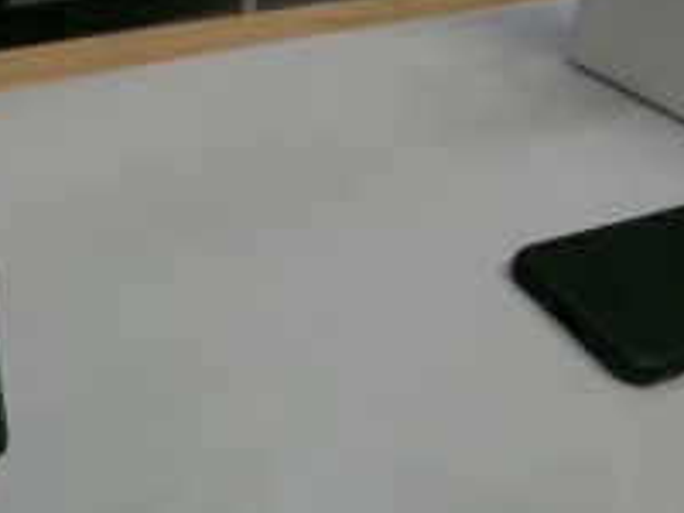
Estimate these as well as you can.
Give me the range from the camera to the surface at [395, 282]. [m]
0.302 meters
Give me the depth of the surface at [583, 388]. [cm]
26.7 centimeters
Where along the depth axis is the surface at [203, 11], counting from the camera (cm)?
216.1 centimeters
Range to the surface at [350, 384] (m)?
0.254 meters
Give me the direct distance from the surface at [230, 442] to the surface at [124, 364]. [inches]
1.9 inches
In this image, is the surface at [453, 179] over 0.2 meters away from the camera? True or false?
true
